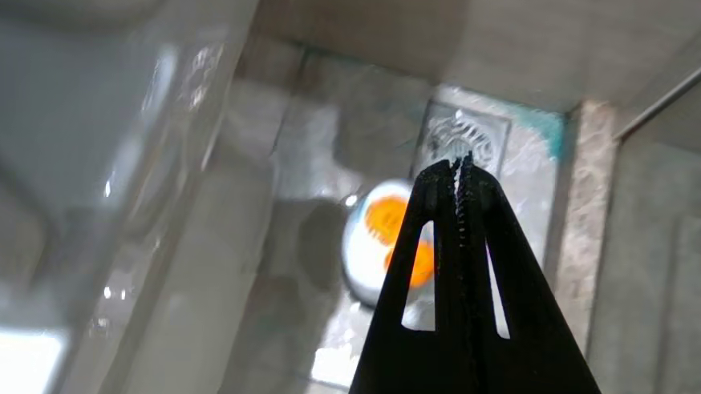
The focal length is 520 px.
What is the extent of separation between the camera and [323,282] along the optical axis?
1.883 ft

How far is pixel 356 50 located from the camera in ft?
2.02

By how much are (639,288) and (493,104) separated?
0.897ft

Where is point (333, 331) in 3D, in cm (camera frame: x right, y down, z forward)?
(-1.8, 14.6, 55.9)

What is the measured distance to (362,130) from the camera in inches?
24.36

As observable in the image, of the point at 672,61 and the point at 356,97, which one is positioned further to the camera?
the point at 356,97

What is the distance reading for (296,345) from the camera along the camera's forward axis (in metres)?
0.56

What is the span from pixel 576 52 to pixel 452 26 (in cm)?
12.6

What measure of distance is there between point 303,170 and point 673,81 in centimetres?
40.4

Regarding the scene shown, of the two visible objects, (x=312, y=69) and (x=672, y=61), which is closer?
(x=672, y=61)

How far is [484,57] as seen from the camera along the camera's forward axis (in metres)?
0.55

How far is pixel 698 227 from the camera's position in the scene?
1.843 feet

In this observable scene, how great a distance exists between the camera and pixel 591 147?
21.55 inches

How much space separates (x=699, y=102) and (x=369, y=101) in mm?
362

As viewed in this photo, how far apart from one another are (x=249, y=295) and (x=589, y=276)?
1.193 feet

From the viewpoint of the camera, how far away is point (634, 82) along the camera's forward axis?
0.50 m

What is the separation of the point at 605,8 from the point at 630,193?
0.22m

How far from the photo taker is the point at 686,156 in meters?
0.59

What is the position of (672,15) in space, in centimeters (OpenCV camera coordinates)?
(26.7, -15.2, 40.0)

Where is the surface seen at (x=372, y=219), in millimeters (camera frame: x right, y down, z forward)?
(14, 14, 319)
